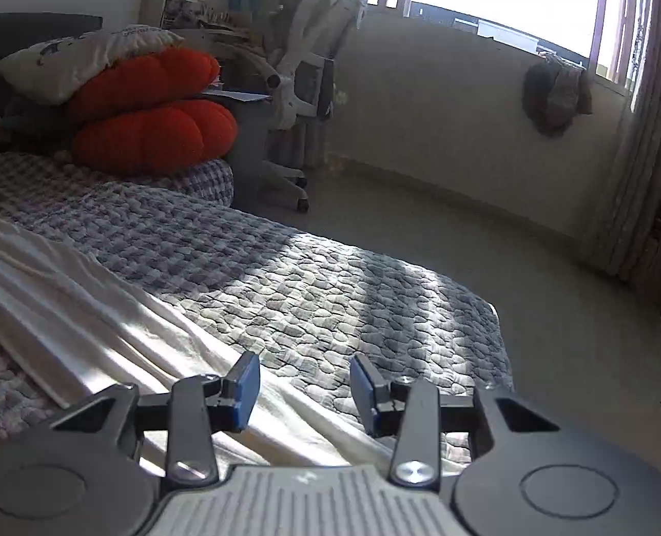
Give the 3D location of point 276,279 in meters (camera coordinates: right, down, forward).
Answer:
(-0.063, 0.013, 0.444)

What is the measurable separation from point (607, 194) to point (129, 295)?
2258 millimetres

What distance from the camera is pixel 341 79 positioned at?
220.4 centimetres

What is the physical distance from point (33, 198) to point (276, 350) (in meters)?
0.565

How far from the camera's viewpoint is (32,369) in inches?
9.36

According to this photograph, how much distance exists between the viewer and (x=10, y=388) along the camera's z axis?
0.214 metres

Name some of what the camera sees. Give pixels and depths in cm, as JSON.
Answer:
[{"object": "office chair", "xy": [314, 57], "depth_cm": 135.9}, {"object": "white garment", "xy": [58, 298], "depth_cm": 32.1}]

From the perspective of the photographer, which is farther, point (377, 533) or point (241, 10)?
point (241, 10)

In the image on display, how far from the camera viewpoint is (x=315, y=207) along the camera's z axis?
1.795 m

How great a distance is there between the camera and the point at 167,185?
71.2cm

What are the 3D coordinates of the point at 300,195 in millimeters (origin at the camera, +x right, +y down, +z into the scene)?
(-131, -327, 1699)

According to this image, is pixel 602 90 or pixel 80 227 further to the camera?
pixel 602 90

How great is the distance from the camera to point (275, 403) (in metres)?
0.278

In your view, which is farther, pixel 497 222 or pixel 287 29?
pixel 497 222

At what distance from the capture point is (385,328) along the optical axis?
15.96 inches

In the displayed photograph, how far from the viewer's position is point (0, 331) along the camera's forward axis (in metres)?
0.258

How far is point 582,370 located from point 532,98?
1553 mm

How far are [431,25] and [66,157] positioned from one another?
82.87 inches
